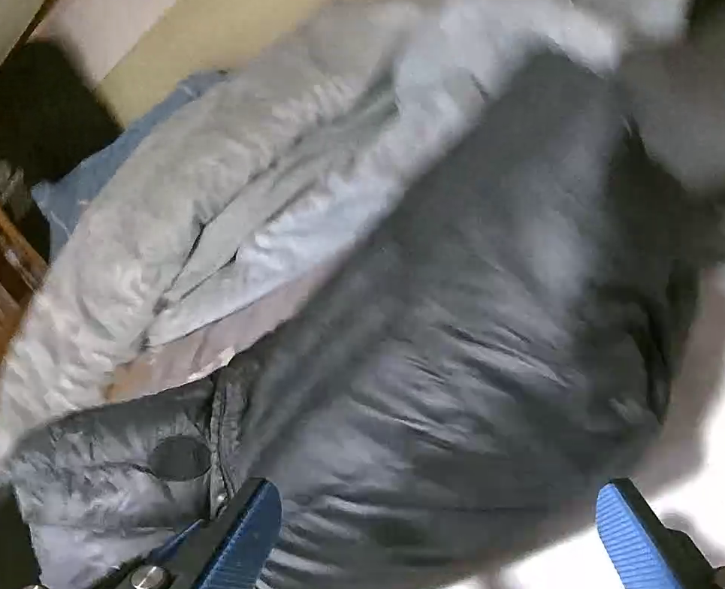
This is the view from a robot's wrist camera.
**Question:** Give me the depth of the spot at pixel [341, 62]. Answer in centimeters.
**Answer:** It's 65.7 cm away.

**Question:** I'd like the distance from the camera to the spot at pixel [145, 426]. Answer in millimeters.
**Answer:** The depth is 293 mm.

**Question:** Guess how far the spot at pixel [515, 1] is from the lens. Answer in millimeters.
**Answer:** Roughly 436 mm.

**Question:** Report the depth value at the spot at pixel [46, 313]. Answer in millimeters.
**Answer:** Somewhere near 759 mm.

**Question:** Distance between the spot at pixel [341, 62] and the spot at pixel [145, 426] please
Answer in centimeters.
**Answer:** 58.7 cm or so.

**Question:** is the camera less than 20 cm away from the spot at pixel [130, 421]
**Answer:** No

